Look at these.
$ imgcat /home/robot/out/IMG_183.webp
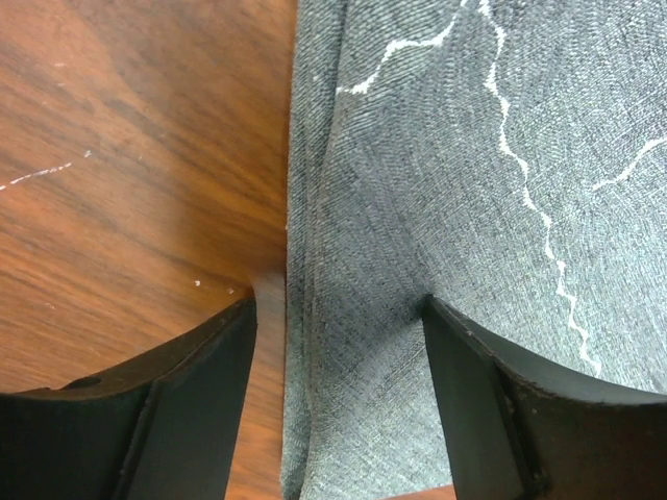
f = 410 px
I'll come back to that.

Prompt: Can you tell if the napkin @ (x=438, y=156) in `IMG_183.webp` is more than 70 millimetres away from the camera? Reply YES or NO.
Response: YES

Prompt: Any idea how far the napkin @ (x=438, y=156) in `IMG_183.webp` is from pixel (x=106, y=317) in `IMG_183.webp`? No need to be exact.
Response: about 124 millimetres

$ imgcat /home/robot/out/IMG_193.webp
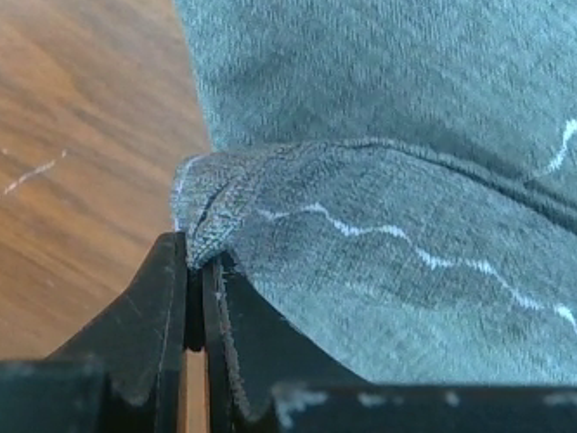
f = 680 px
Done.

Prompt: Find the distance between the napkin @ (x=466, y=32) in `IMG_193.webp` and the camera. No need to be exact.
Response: about 187 millimetres

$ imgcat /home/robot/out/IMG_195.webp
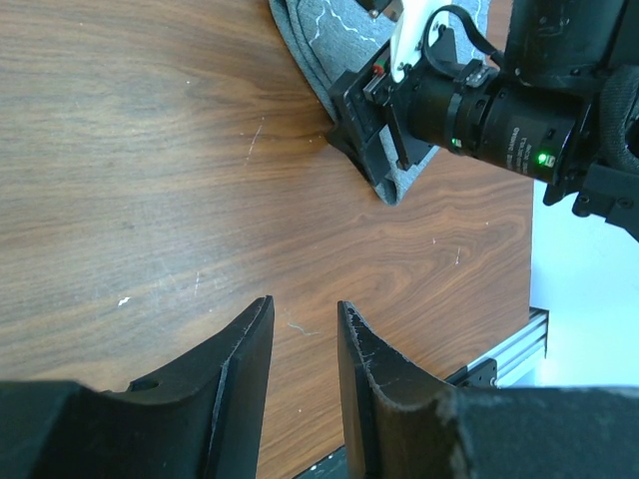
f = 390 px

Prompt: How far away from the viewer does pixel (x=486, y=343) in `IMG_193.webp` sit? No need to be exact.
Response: about 222 millimetres

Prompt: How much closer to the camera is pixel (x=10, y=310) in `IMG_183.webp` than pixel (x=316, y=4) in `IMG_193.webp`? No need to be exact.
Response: 43 millimetres

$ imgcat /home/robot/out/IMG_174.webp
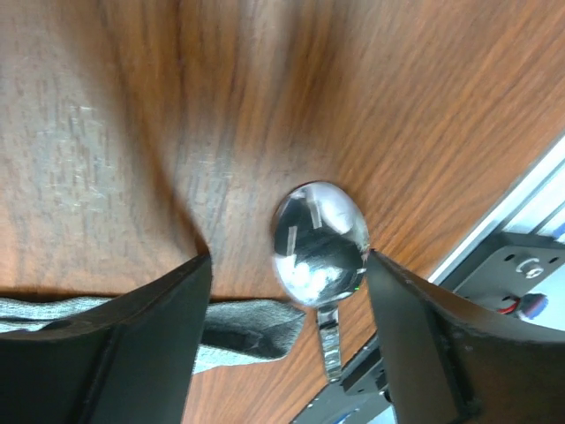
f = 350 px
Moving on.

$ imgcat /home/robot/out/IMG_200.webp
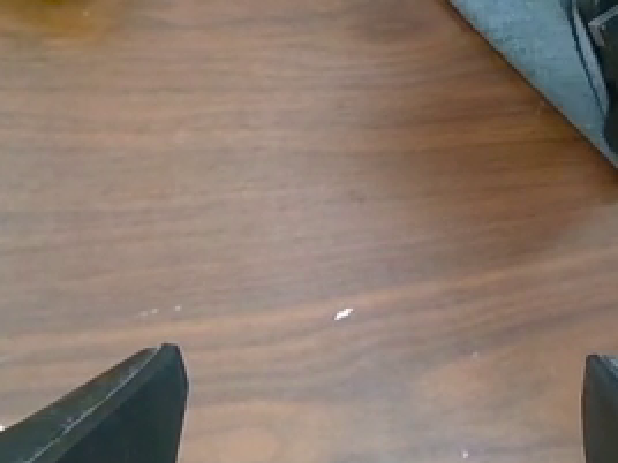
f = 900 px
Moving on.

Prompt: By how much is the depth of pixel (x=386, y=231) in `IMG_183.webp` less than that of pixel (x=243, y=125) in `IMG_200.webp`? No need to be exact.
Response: 295 millimetres

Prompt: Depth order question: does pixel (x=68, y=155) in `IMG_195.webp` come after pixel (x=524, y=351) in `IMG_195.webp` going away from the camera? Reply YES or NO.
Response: NO

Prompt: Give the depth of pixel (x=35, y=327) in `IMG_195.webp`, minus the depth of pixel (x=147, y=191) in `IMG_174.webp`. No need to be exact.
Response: 129 millimetres

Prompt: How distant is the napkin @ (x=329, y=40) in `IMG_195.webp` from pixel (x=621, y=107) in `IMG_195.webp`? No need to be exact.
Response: about 237 millimetres

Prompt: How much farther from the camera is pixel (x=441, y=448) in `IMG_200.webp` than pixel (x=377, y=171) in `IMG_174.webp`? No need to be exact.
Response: 279 millimetres

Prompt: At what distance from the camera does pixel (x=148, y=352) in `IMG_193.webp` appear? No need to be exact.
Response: about 83 millimetres

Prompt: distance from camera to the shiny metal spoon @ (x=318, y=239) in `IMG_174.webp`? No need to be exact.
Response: about 139 millimetres

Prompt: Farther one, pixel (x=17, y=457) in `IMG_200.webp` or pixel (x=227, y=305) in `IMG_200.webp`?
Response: pixel (x=227, y=305) in `IMG_200.webp`

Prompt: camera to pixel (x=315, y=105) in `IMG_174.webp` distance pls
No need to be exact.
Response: about 111 millimetres

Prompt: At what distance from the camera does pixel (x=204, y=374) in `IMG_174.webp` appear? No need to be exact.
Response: about 231 millimetres

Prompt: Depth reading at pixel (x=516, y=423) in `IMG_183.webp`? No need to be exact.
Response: about 71 millimetres

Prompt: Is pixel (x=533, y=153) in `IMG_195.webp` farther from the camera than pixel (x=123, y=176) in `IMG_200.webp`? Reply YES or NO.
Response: NO

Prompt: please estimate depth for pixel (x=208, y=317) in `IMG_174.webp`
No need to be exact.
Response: about 175 millimetres

